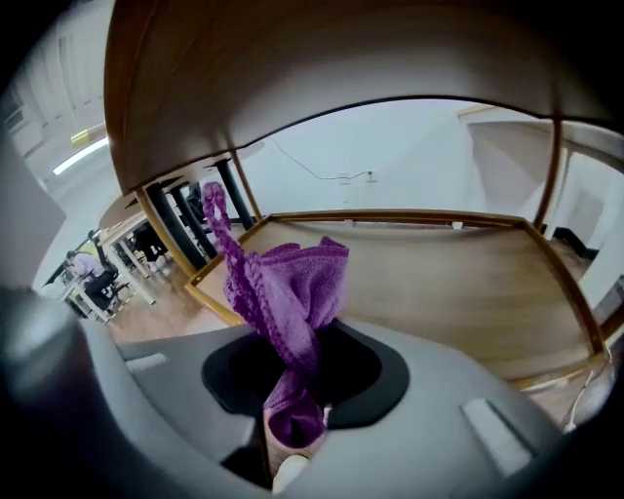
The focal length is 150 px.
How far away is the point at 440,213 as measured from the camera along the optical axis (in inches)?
9.03

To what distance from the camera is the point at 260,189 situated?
147.2 cm

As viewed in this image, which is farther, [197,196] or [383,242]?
[197,196]

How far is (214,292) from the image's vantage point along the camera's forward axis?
0.222m

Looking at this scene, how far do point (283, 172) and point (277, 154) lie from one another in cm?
17.0

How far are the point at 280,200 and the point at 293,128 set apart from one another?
26.81 inches

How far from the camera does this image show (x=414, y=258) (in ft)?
0.611

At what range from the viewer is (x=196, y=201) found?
1474 millimetres

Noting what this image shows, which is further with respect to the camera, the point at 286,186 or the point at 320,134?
the point at 286,186

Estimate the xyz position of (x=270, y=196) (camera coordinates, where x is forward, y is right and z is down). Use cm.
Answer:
(146.4, -42.9, -52.3)

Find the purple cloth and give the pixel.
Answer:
[284,291]

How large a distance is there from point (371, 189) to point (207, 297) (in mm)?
1067

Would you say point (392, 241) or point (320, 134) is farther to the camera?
point (320, 134)

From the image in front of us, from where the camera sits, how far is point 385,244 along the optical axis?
0.226m

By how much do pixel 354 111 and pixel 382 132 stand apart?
21.4 cm

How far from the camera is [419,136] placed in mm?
596

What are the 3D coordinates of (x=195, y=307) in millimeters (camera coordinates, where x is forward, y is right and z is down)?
(822, -805, 425)

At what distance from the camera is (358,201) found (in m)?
1.054

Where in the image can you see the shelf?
(321, 58)
